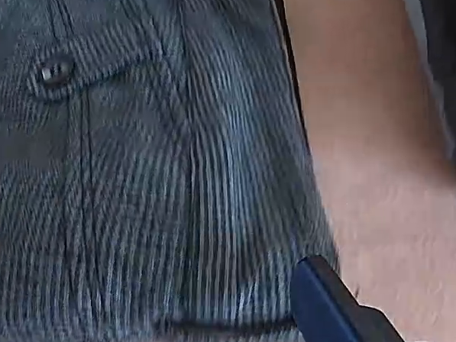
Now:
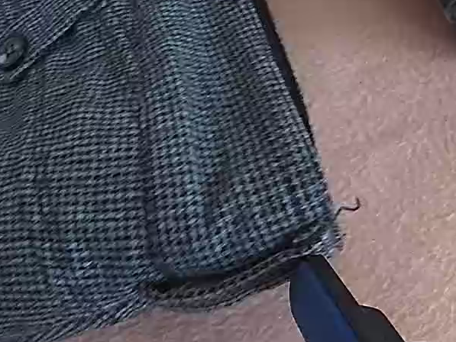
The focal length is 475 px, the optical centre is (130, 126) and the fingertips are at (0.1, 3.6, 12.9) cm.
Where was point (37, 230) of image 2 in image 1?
[76, 252]
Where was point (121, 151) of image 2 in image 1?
[170, 201]
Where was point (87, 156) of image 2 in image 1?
[137, 196]
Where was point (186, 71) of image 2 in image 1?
[234, 144]
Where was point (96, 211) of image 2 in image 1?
[139, 249]
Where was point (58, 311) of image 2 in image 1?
[73, 328]
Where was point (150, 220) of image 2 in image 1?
[189, 269]
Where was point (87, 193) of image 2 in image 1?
[132, 230]
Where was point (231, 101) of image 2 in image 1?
[267, 181]
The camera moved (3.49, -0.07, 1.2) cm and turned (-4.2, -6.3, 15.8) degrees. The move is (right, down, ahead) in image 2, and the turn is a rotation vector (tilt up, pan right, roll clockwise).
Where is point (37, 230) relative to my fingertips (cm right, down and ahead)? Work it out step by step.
Same point in image 1: (76, 252)
Lens distortion: small
Corrected for the turn = (76, 252) rotated by (4.2, 6.3, -15.8) degrees = (159, 218)
Shift in x = 159 - 37 = 122 px
Pixels from centre = 159 - 130 = 29 px
Depth = (focal length * move right - pixels from centre * move ahead) / shift = (475 * 3.49 - 29 * 1.2) / 122 = (1657.75 - 34.8) / 122 = 1622.95 / 122 = 13.3 cm
Right of the camera = (x - centre x) * depth / focal length = (37 - 130) * 13.3 / 475 = -2.6 cm
Down from the camera = (y - centre y) * depth / focal length = (230 - 126) * 13.3 / 475 = 2.9 cm
From the fingertips = (right, down, depth) - fingertips = (-2.6, 2.9, 13.3) - (0.1, 3.6, 12.9) = (-2.7, -0.7, 0.4) cm
Between the fingers? maybe
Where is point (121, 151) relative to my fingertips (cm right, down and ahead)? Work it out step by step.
Same point in image 1: (170, 201)
Lens distortion: small
Corrected for the turn = (170, 201) rotated by (4.2, 6.3, -15.8) degrees = (237, 146)
Shift in x = 237 - 121 = 116 px
Pixels from centre = 237 - 130 = 107 px
Depth = (focal length * move right - pixels from centre * move ahead) / shift = (475 * 3.49 - 107 * 1.2) / 116 = (1657.75 - 128.4) / 116 = 1529.35 / 116 = 13.2 cm
Right of the camera = (x - centre x) * depth / focal length = (121 - 130) * 13.2 / 475 = -0.3 cm
Down from the camera = (y - centre y) * depth / focal length = (151 - 126) * 13.2 / 475 = 0.7 cm
From the fingertips = (right, down, depth) - fingertips = (-0.3, 0.7, 13.2) - (0.1, 3.6, 12.9) = (-0.4, -2.9, 0.3) cm
Between the fingers? no
